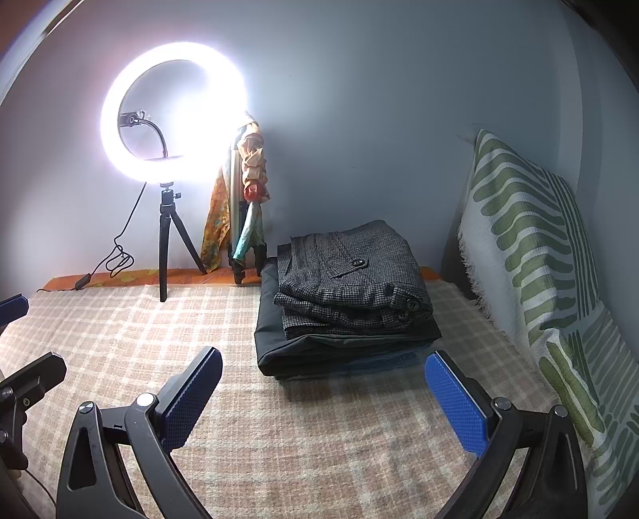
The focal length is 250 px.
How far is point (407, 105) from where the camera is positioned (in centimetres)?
42.9

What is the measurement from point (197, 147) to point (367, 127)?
0.341 meters

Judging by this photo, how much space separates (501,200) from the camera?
43.9 centimetres

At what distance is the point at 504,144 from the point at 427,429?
25.30 inches

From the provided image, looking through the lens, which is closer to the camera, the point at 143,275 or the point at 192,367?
the point at 192,367

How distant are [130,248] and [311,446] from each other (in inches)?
21.58

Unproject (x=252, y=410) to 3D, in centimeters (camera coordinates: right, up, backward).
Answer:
(-8.1, -15.6, -24.6)

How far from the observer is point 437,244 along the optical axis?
2.053 ft

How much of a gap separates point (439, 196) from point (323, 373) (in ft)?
1.686

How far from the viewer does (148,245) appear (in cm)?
45.2

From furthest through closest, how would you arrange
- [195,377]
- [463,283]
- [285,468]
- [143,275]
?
1. [463,283]
2. [143,275]
3. [285,468]
4. [195,377]

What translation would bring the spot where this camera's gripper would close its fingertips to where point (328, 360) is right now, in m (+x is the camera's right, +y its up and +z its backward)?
(0.007, -0.065, -0.155)

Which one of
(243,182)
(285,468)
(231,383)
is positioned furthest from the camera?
(243,182)

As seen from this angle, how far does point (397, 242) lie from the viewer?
0.366m

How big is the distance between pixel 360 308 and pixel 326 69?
0.461 meters

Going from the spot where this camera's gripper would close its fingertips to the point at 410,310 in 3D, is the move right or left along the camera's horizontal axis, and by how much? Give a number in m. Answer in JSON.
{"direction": "right", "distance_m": 0.101}

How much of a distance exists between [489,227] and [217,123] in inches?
23.44

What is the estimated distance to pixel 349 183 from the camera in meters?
0.504

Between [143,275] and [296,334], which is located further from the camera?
[143,275]

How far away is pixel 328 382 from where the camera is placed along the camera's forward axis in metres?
0.296

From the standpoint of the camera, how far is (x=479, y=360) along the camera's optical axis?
333mm

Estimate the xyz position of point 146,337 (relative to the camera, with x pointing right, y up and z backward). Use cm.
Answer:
(-28.3, -9.9, -31.3)

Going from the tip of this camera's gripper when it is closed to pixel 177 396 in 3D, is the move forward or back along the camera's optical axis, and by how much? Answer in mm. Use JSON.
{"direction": "back", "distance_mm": 62}

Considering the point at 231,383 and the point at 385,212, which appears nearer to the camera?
the point at 231,383

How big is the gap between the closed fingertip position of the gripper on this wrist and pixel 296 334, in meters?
0.160

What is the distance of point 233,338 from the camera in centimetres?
34.7

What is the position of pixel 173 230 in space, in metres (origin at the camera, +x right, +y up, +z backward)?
(-0.324, 0.098, -0.460)
